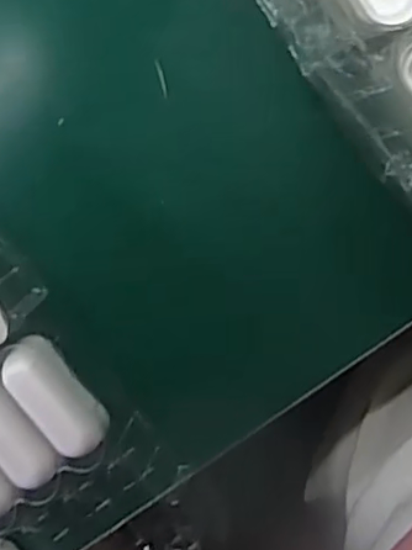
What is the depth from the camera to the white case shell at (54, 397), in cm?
36.4
